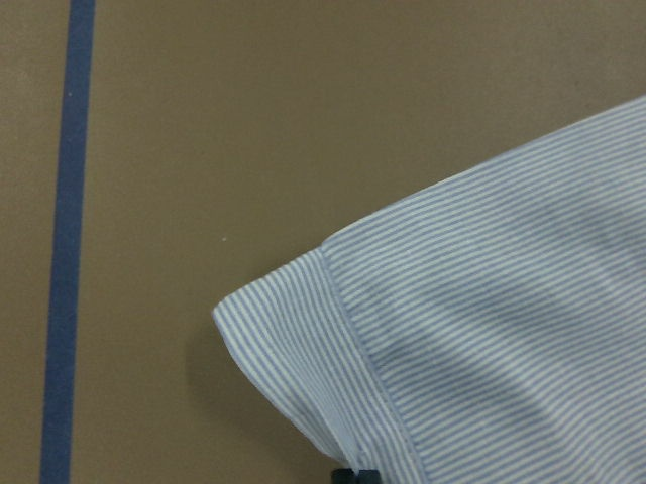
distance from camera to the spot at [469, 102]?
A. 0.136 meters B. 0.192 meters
B
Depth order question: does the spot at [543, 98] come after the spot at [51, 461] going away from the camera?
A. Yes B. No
A
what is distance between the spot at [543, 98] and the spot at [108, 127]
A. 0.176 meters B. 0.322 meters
A
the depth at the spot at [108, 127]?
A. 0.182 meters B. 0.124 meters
A
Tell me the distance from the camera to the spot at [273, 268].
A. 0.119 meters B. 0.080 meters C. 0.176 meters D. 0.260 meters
C
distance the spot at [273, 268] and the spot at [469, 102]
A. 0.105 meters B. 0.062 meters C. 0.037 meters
A
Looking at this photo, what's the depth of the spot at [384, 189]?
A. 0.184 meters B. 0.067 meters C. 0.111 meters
A
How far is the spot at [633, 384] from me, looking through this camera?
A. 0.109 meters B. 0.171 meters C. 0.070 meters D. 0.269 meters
B
